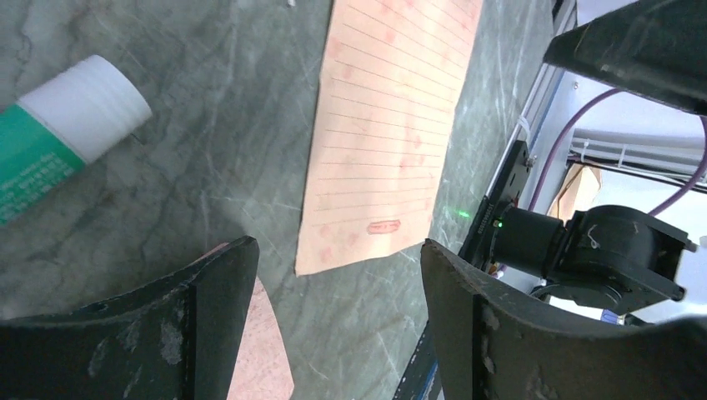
[request] From this vantage point, how far off is the point at column 417, row 168? No need to be exact.
[reply] Approximately 25 cm.
[request] How far is the green-and-white glue stick at column 58, row 132 from me, looking through this camera? No need to be exact.
[reply] Approximately 8 cm.
[request] Which is farther from the spot the photo was taken from, the letter at column 393, row 125 or the point at column 362, row 352?
[reply] The point at column 362, row 352.
[request] The point at column 423, row 368 — depth? No need to be exact.
[reply] Approximately 36 cm.
[request] Which one is closer to the lens, the point at column 120, row 308 or the point at column 569, row 97, in this image?
[reply] The point at column 120, row 308.
